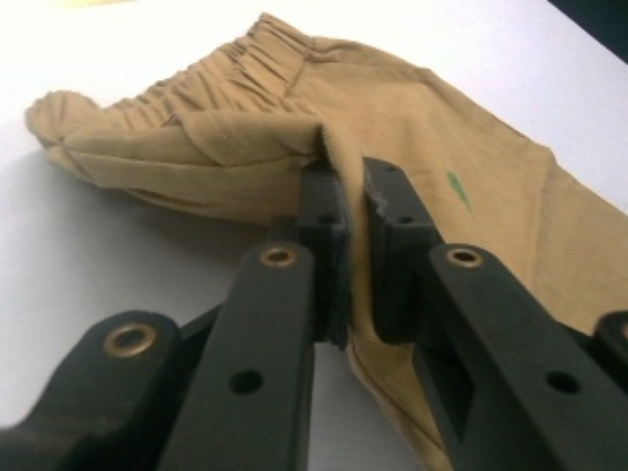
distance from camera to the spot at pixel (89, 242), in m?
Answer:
0.177 m.
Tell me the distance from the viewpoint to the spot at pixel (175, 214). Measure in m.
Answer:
0.197 m.
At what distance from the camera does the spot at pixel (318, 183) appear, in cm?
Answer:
10.8 cm.
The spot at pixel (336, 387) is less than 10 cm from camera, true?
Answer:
No.
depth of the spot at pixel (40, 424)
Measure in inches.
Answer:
2.0 in.
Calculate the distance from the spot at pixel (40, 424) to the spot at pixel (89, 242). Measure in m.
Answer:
0.143 m.
